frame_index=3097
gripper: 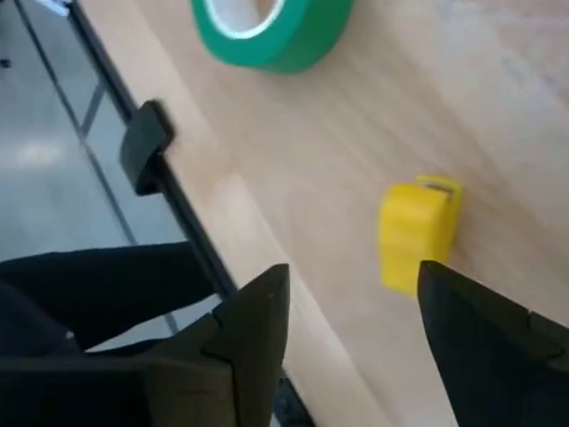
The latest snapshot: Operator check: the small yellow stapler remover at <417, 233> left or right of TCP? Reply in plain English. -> The lateral correction needed for the small yellow stapler remover at <417, 233> is to the right.
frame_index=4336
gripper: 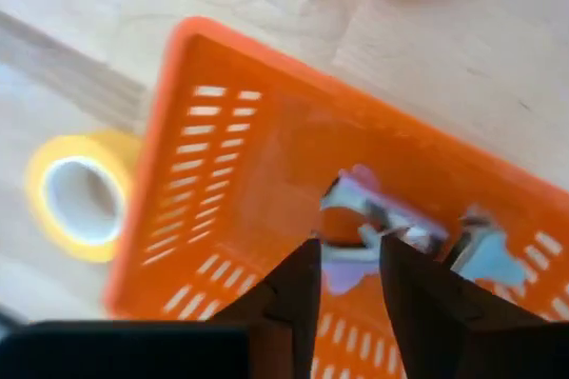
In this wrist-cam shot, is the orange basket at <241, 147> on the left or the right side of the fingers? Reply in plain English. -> In this image, the orange basket at <241, 147> sits on the gripper's left.
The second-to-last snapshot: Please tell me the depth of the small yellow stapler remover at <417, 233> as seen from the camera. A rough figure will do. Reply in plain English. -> The depth at the small yellow stapler remover at <417, 233> is 12 cm.
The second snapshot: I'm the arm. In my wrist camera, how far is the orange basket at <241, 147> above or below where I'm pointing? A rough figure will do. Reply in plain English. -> On the wrist cam picture, the orange basket at <241, 147> is away from where the fingers aim, vertically, by 2 cm up.
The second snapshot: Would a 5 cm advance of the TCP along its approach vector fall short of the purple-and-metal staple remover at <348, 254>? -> no
